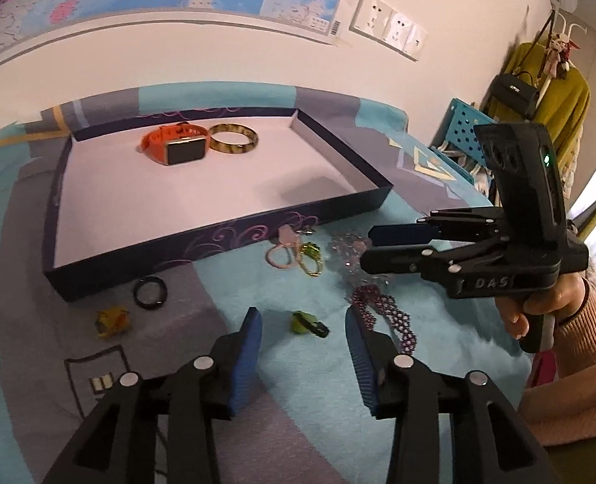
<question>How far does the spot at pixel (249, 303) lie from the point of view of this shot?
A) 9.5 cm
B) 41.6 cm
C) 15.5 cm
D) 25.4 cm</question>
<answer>C</answer>
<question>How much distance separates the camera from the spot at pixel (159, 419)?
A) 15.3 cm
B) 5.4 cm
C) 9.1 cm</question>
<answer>C</answer>
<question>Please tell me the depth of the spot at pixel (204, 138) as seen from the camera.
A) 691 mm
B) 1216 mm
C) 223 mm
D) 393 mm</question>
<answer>C</answer>
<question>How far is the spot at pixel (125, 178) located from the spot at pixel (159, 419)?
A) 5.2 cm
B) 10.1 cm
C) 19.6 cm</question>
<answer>C</answer>
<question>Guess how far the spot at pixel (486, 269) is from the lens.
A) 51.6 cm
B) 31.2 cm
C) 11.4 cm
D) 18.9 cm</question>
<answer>C</answer>
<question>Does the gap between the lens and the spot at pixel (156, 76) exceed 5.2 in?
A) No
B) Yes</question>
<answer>B</answer>
